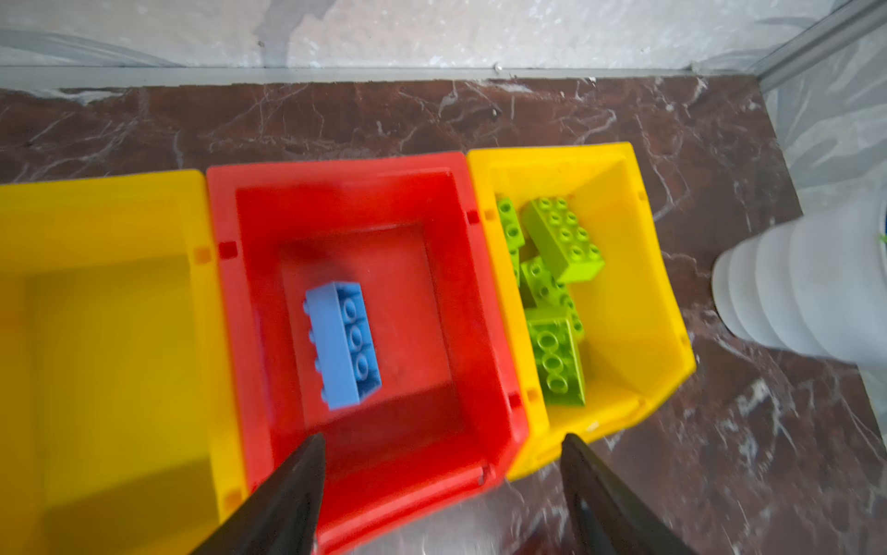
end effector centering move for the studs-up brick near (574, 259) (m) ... 0.09 to the right and 0.00 up
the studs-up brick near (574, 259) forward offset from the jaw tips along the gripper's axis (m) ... 0.13
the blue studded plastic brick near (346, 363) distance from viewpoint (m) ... 0.17
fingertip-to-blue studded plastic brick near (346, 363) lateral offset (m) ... 0.05 to the left
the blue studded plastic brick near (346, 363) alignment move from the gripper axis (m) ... 0.05 to the left and 0.03 down
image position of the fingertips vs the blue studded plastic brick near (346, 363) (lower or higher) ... lower
